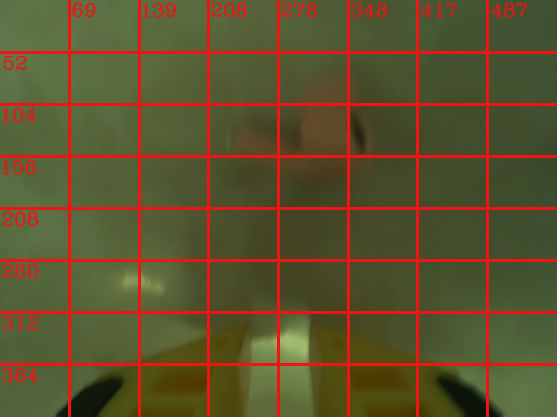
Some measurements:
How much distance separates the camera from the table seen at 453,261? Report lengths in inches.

3.4 inches

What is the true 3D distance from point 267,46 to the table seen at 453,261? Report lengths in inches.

2.7 inches

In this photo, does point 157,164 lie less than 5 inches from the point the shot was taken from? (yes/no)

yes

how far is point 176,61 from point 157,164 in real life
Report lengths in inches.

1.0 inches

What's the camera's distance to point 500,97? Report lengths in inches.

2.9 inches

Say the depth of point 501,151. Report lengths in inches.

3.1 inches

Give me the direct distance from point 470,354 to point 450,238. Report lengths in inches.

1.4 inches

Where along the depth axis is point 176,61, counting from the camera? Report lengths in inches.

3.2 inches

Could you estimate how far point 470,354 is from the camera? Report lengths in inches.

3.6 inches

